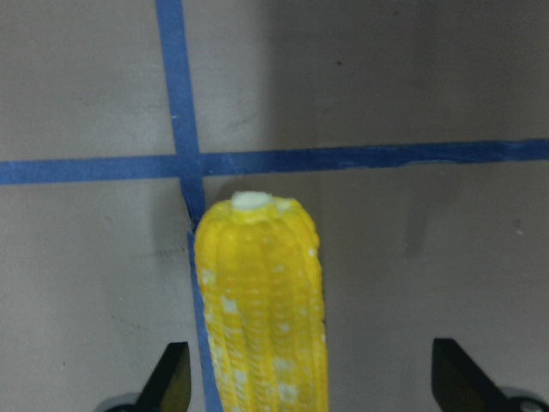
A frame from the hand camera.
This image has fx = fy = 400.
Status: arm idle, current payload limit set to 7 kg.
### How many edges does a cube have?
A cube has twelve edges.

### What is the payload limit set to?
7 kg

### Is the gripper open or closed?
The gripper is open.

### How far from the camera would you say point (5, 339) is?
19.1 cm.

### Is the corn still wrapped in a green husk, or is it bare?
The corn is bare, with its yellow kernels showing.

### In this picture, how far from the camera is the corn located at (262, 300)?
14.0 cm.

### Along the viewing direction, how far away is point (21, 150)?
16.4 cm.

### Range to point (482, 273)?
20.0 cm.

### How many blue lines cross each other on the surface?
Two blue lines cross each other.

